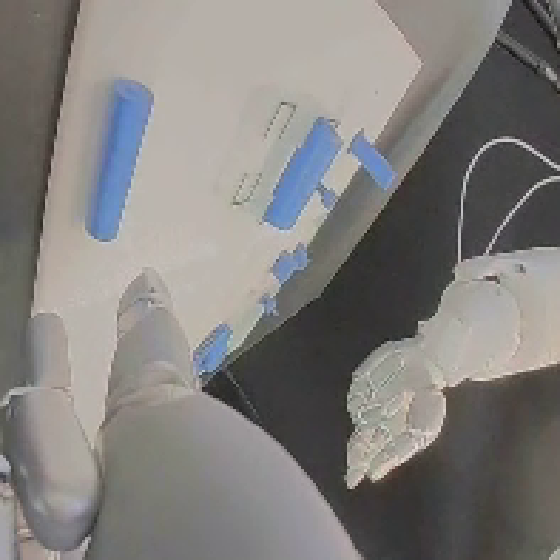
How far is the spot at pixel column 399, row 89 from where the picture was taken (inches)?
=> It's about 15.8 inches away.
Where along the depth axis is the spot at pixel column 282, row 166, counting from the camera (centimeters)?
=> That's 24.2 centimeters.
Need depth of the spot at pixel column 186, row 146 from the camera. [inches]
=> Looks like 7.0 inches.
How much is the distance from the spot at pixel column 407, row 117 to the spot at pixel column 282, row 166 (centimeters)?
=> I'd say 34.3 centimeters.
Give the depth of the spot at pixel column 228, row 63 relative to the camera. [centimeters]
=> Around 16.9 centimeters.
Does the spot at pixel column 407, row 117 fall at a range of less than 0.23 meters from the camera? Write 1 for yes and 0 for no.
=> 0
